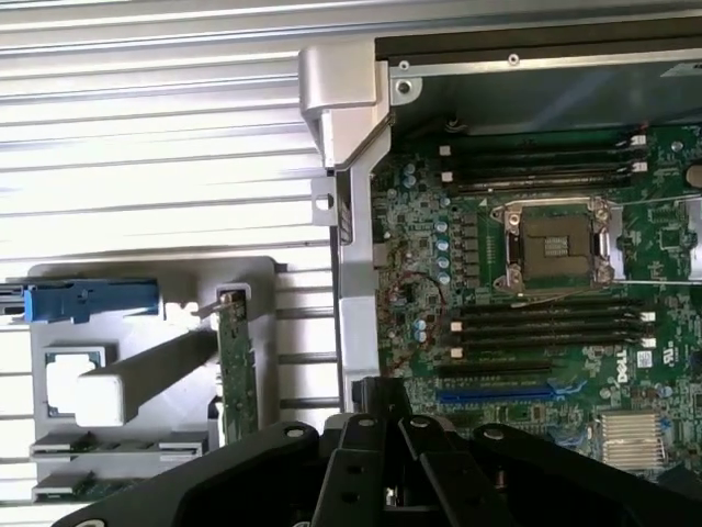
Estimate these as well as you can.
quick q: the surface at (81, 206) under 90 cm from the cam?
A. No
B. Yes
Answer: B
What is the depth value of the surface at (214, 379)?
A. 37.1 cm
B. 172.7 cm
C. 80.0 cm
D. 17.2 cm
Answer: A
What's the z-distance of the surface at (354, 480) from the camera?
A. 2.1 cm
B. 1.1 cm
C. 4.1 cm
D. 8.1 cm
Answer: D
Distance of the surface at (357, 193) from camera < 10 cm?
A. No
B. Yes
Answer: A
How far is the surface at (153, 258) away from the surface at (354, 480)?
A. 22.1 cm
B. 14.1 cm
C. 54.3 cm
D. 34.7 cm
Answer: D
Give me the depth of the surface at (258, 236).
A. 37.5 cm
B. 21.8 cm
C. 64.6 cm
D. 111.2 cm
Answer: A
Please report the distance between the lens and the surface at (153, 258).
A. 59.8 cm
B. 37.7 cm
Answer: B
For this image, determine the depth of the surface at (630, 279).
A. 19.1 cm
B. 34.3 cm
Answer: B
